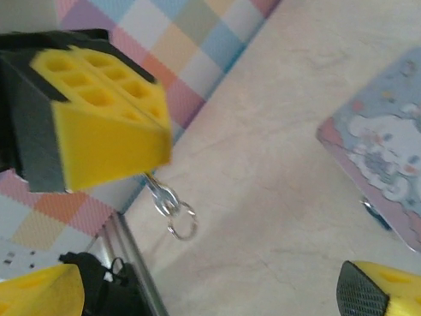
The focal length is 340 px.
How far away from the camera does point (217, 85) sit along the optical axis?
0.85m

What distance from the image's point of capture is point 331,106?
1.561 feet

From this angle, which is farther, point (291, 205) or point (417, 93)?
point (291, 205)

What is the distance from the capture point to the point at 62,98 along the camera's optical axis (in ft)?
0.37

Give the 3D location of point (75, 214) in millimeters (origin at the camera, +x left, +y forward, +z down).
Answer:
(318, 788, 133)

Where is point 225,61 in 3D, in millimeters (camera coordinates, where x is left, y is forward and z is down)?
(-37, 842, -243)

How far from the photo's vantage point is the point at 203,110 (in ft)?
2.54

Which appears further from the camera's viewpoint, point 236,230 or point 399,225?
point 236,230

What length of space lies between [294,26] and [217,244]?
0.46 metres

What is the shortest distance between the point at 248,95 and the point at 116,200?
414 millimetres

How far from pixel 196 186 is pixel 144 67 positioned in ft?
1.05

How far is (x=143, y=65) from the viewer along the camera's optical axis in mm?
758

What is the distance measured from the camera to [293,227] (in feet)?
1.35

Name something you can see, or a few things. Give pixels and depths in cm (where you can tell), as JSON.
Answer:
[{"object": "padlock", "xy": [374, 211]}, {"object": "split ring", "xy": [181, 224]}, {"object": "box", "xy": [414, 169], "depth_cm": 26.1}, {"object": "key", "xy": [160, 191]}]

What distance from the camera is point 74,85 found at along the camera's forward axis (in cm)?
12.7

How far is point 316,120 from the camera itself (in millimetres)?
482

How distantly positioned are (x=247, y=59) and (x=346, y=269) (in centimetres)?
71.0
